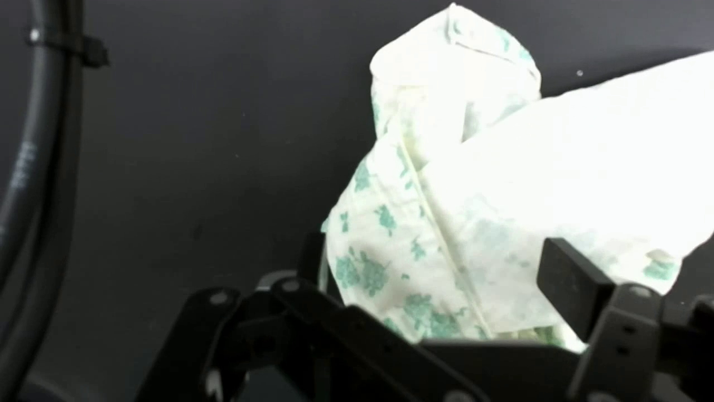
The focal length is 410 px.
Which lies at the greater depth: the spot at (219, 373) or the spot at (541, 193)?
the spot at (541, 193)
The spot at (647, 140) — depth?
6.7 inches
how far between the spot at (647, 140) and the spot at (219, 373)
7.2 inches
